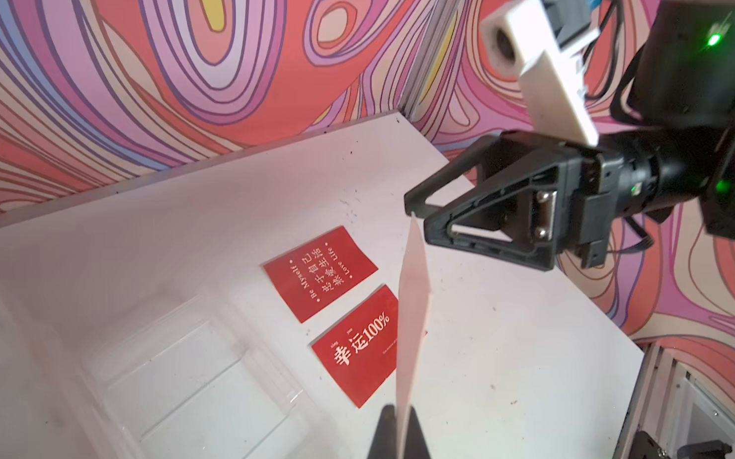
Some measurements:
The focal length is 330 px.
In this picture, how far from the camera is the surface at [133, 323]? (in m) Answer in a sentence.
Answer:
Seen from the camera, the surface at [133, 323] lies at a depth of 0.394 metres.
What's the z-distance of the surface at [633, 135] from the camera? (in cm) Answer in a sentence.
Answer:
The z-distance from the camera to the surface at [633, 135] is 21.1 centimetres.
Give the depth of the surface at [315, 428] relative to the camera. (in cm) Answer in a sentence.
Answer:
The z-distance from the camera to the surface at [315, 428] is 37.8 centimetres.
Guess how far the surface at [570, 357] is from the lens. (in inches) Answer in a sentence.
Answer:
The distance between the lens and the surface at [570, 357] is 21.1 inches.
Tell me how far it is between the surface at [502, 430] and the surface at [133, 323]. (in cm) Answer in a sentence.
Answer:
The real-world distance between the surface at [502, 430] and the surface at [133, 323] is approximately 47.2 centimetres.
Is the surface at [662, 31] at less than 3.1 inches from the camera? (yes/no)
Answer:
no
